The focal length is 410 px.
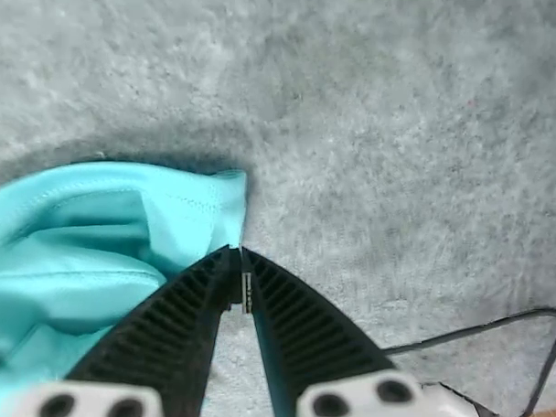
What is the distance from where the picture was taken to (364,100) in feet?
0.45

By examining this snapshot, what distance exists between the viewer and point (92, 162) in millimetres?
138

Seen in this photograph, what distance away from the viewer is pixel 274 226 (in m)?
0.17

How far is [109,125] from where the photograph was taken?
5.35 inches

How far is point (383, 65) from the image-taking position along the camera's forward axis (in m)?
0.13

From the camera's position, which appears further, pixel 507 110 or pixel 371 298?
pixel 371 298

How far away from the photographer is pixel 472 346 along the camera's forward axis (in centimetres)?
23.4

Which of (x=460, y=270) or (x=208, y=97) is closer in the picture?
(x=208, y=97)

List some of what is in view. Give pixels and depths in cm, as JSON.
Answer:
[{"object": "teal shirt", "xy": [92, 235], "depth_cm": 15.0}]

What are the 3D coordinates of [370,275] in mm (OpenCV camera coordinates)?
(43, 31, 193)

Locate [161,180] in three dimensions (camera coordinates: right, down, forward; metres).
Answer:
(-0.040, -0.009, 0.140)

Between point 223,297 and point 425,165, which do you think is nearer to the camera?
point 223,297

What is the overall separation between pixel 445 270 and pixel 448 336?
5.6 centimetres

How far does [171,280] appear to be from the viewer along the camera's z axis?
111mm

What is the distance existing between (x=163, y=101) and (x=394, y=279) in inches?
5.10

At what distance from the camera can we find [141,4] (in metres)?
0.11

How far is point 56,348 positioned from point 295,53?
12.6 centimetres

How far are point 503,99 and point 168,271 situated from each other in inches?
5.16
